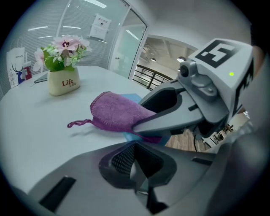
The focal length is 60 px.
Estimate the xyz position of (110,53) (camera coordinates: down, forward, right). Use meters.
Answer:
(-1.313, 1.194, -0.574)

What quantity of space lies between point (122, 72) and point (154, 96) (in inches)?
94.88

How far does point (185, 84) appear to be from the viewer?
98 mm

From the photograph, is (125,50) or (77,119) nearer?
(77,119)

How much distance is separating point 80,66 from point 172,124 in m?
0.94

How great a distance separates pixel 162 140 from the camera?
128 mm

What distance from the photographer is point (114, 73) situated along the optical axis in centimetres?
55.6

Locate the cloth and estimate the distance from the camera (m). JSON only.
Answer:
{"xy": [116, 112], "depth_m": 0.111}

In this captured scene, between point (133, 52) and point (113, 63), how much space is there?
81.8 cm

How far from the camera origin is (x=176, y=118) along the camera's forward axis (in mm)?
84

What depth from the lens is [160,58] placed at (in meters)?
2.99

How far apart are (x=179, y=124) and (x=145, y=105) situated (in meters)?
0.08

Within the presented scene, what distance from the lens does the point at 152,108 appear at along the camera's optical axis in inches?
5.54

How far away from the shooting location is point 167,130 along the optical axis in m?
0.09

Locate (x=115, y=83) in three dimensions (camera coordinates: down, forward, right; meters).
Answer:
(-0.144, 0.343, -0.106)

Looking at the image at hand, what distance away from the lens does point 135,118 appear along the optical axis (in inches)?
4.53

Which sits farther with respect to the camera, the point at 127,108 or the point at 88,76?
the point at 88,76

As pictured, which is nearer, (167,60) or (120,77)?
(120,77)

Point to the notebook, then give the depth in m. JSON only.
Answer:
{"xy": [134, 98], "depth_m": 0.241}
